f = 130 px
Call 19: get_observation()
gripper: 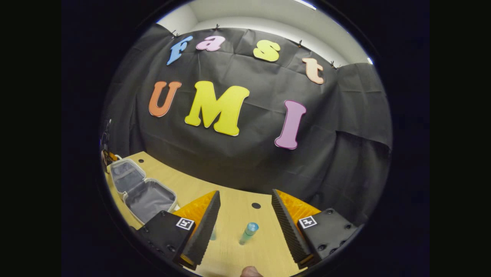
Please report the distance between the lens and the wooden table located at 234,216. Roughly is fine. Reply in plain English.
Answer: 55 centimeters or so.
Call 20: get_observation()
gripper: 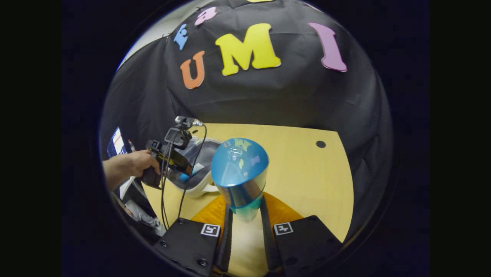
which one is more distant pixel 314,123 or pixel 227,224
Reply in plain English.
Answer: Pixel 314,123, I'd say.
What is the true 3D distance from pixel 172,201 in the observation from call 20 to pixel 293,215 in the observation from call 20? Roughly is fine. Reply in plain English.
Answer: Straight line: 52 centimeters.
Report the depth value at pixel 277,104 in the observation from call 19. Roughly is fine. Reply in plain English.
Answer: It's 71 centimeters away.
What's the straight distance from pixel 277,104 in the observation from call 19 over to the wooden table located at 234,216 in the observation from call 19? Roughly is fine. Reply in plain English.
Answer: Around 75 centimeters.
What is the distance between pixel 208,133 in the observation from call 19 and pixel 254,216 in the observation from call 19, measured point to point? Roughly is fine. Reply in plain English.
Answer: ~60 centimeters
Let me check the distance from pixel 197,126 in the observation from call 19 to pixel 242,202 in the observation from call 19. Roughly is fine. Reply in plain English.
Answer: Straight line: 59 centimeters.
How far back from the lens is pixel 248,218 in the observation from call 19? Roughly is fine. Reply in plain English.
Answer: Close to 55 centimeters.
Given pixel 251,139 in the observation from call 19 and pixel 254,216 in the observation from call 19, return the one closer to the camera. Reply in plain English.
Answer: Looks like pixel 254,216 in the observation from call 19.
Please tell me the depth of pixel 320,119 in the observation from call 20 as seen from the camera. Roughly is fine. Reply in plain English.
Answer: Approximately 62 centimeters.
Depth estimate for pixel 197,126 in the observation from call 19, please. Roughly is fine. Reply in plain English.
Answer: Around 74 centimeters.
